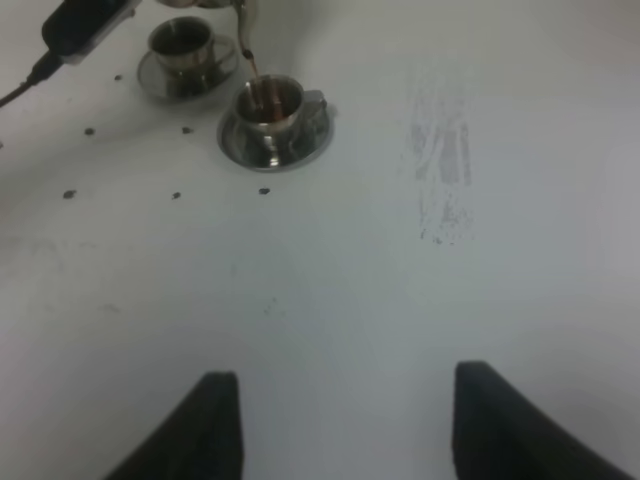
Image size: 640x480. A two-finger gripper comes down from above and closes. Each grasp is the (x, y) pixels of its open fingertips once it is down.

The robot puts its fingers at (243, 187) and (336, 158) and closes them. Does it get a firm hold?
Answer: No

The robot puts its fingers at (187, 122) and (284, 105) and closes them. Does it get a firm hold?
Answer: No

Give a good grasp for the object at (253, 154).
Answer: [[228, 149], [329, 130]]

